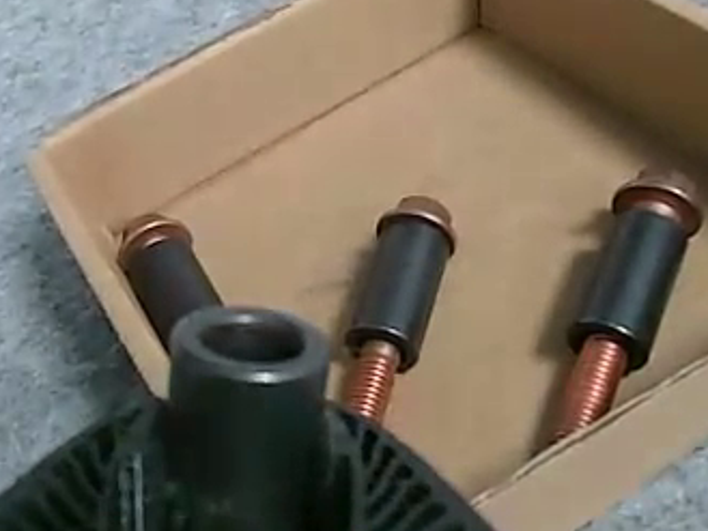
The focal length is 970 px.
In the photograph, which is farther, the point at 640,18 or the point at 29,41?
the point at 29,41

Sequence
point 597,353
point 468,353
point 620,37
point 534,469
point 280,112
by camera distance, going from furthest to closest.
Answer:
point 280,112 > point 620,37 > point 468,353 > point 597,353 > point 534,469

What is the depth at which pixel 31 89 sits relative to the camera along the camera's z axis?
0.335m

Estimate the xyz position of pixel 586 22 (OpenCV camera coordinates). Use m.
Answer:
(0.060, -0.063, 0.256)

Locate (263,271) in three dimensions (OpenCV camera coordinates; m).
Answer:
(-0.024, 0.002, 0.253)

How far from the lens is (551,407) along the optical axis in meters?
0.210

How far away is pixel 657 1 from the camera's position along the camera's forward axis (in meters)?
0.229

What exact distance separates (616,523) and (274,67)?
149mm

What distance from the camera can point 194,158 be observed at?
0.273m

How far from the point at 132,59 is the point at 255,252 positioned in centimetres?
11.5

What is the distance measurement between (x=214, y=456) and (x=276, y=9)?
7.03 inches

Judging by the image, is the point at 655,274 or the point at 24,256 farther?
the point at 24,256

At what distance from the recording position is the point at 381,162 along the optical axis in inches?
10.66

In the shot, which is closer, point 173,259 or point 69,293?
point 173,259

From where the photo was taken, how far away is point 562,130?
0.865 ft

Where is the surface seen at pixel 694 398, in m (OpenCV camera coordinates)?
(0.061, 0.024, 0.181)

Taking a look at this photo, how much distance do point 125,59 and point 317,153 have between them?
3.89 inches

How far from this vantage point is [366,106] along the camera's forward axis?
0.943 feet

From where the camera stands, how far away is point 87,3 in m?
0.365

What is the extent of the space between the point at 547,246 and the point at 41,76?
0.197 metres

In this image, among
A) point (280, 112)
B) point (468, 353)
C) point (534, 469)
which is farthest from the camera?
point (280, 112)

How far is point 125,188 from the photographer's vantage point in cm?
26.6
